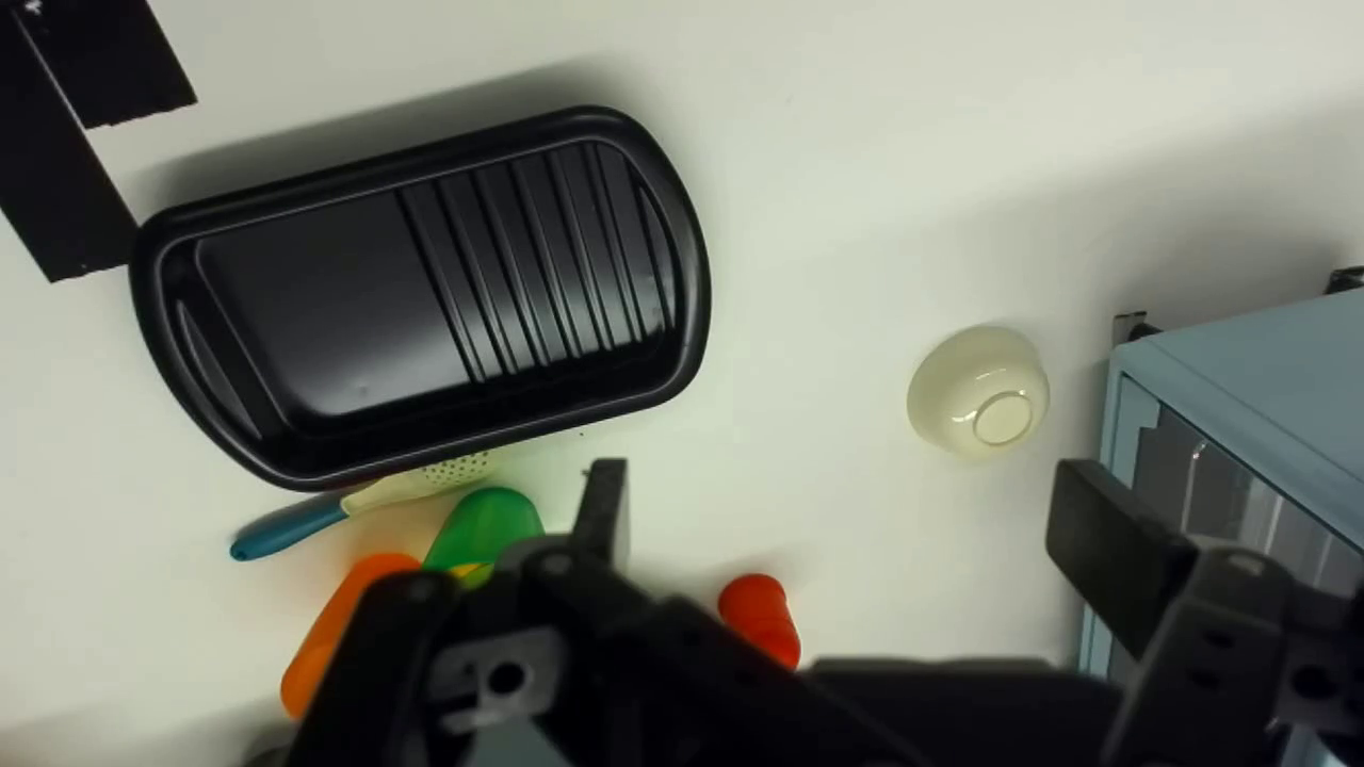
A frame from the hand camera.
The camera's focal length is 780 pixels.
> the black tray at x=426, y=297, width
15.2 cm.
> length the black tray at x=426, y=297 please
25.8 cm.
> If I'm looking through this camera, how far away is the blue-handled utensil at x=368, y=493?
43.1 cm.
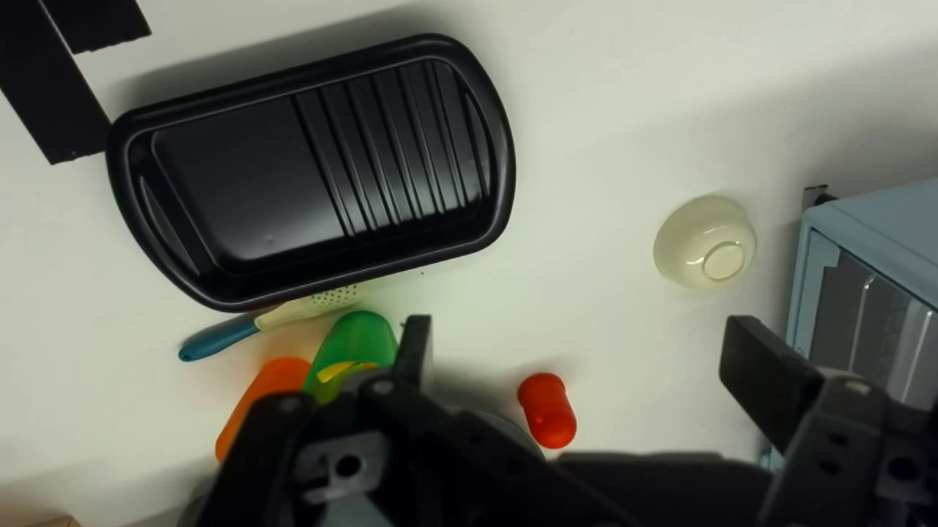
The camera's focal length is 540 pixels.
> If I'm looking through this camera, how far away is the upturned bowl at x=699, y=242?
41.5 cm.
